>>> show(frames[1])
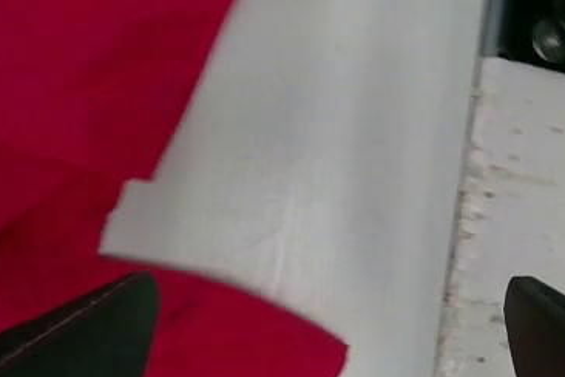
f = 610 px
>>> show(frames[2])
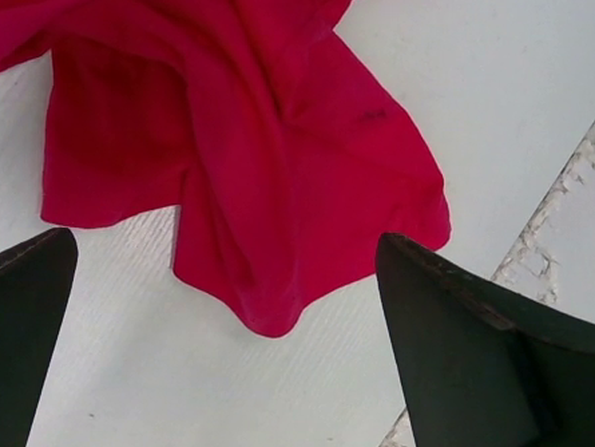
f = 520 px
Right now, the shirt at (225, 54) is 10 cm from the gripper tips.
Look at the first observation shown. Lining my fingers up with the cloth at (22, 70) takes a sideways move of 15 cm to the left.
